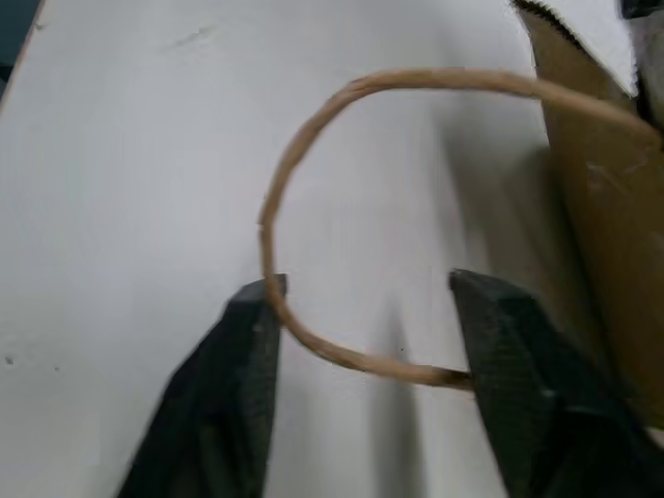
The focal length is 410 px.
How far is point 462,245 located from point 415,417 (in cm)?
6.9

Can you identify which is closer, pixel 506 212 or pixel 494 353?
pixel 494 353

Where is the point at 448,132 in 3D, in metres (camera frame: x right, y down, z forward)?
(0.053, -0.050, 0.177)

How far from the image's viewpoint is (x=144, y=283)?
0.116 m

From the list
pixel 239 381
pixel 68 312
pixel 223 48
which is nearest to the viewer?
pixel 239 381

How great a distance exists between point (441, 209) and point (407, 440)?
86 millimetres

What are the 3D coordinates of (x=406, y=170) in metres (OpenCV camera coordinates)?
(0.031, -0.030, 0.160)

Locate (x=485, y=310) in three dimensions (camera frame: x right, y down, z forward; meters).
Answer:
(0.031, 0.012, 0.080)

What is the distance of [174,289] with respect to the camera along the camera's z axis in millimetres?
118

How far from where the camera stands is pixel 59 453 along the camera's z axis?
3.77 inches

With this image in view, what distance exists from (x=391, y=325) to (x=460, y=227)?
0.055 metres

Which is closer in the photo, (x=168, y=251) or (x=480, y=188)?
(x=168, y=251)

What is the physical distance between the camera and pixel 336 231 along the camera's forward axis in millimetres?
136

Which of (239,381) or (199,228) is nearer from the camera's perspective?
(239,381)

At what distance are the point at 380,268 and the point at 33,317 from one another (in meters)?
0.100

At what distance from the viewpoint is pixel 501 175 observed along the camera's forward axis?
7.06 inches

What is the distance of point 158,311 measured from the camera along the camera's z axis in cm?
11.5

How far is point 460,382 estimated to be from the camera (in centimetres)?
11.5

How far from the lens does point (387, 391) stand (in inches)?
4.65

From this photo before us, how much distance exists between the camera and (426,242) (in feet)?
0.498

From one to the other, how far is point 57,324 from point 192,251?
0.039 metres

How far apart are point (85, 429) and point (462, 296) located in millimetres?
96

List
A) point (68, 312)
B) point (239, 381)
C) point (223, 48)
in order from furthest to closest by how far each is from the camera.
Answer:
1. point (223, 48)
2. point (68, 312)
3. point (239, 381)
